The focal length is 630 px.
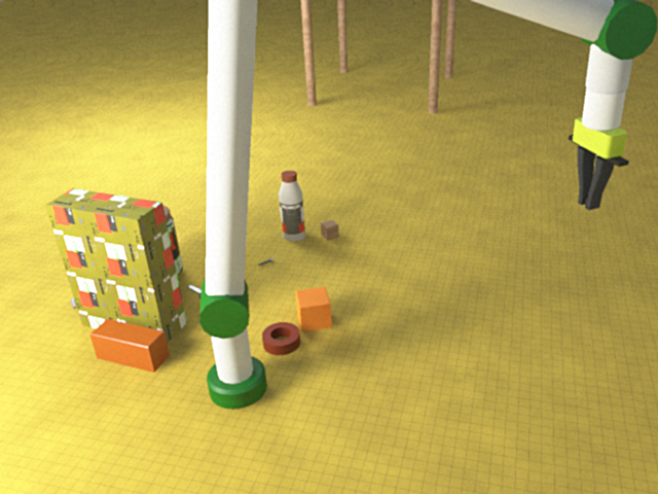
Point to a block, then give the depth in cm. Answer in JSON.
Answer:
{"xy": [130, 345], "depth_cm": 92.3}

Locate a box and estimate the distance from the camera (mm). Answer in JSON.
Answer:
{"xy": [118, 259], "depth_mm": 931}

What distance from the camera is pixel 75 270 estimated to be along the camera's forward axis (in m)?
0.980

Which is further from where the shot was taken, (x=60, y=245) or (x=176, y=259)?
(x=176, y=259)

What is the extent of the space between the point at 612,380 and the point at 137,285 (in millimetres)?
701

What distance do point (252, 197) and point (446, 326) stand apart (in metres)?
0.613

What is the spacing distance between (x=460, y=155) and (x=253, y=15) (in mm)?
1031

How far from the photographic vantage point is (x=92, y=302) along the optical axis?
1.004 metres

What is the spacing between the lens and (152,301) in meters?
0.949

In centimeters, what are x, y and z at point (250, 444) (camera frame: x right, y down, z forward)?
(-10.0, 25.2, 81.0)

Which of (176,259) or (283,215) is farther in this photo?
(283,215)

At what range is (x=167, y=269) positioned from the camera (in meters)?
0.960

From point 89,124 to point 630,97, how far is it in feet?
5.435

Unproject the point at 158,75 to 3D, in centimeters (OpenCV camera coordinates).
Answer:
(-62.1, -62.6, 232.7)

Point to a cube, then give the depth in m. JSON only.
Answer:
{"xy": [329, 230], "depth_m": 1.236}

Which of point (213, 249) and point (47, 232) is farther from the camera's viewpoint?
point (47, 232)

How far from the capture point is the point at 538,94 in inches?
78.09

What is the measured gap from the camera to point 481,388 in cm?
87.1

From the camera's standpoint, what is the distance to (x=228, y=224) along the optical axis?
28.95 inches

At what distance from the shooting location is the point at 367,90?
2086 mm
